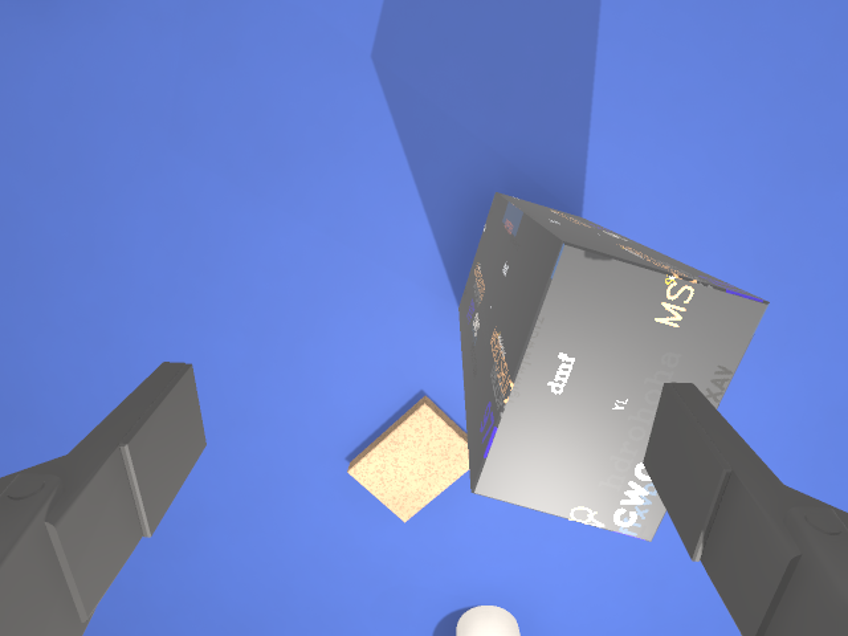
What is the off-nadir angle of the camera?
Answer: approx. 17°
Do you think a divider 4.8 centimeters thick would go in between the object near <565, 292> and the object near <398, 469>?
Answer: yep
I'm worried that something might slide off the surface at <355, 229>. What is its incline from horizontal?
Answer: approx. 0°
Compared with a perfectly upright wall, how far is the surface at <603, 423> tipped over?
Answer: approx. 90°
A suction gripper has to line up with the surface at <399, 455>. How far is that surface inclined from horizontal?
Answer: approx. 0°
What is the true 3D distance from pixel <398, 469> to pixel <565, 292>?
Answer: approx. 29.5 centimeters
